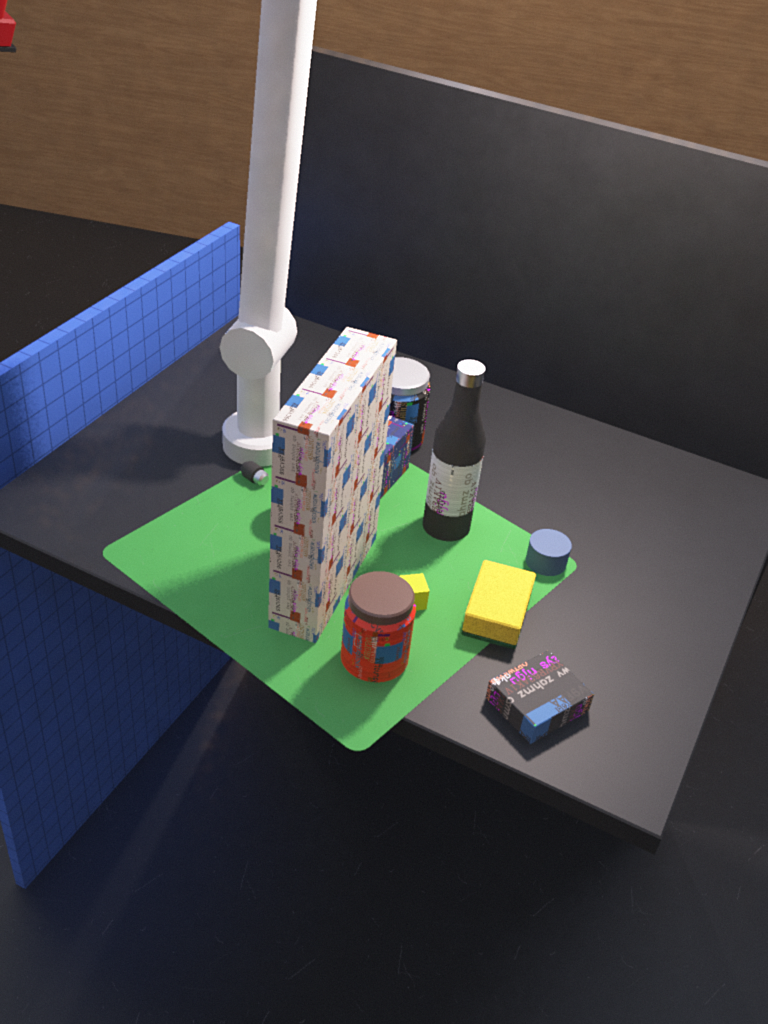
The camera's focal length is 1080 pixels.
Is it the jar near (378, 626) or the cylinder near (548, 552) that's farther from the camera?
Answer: The cylinder.
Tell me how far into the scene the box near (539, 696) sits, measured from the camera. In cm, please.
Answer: About 110.2 centimetres.
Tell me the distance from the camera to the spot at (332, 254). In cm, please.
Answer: About 168.3 centimetres.
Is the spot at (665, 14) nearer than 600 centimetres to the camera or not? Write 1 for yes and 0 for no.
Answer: 1
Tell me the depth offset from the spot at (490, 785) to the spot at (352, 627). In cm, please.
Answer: About -97.1 centimetres.
